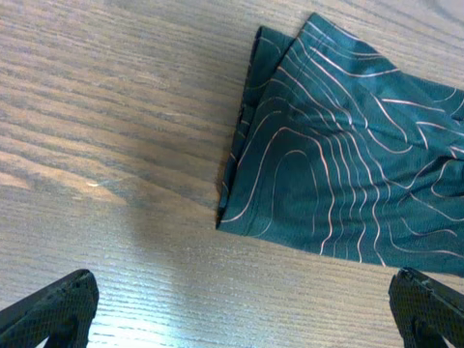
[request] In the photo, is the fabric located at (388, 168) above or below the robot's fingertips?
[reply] above
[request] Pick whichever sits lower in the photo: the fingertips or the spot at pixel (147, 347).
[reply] the spot at pixel (147, 347)
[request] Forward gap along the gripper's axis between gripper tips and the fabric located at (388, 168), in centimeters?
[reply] 14.6
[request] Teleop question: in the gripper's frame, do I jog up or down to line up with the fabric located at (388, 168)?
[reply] down
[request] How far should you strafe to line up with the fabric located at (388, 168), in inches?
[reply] right by 4.3
